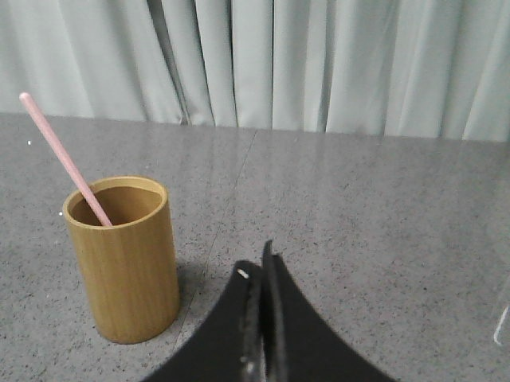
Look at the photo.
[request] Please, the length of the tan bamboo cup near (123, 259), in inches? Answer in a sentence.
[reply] Based on the photo, the length of the tan bamboo cup near (123, 259) is estimated at 5.9 inches.
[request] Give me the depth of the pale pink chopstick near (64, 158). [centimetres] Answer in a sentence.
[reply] The pale pink chopstick near (64, 158) sits 32.3 centimetres from the camera.
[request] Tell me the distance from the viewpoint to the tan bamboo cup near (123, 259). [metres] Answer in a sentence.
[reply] The tan bamboo cup near (123, 259) has a depth from the camera of 0.308 metres.
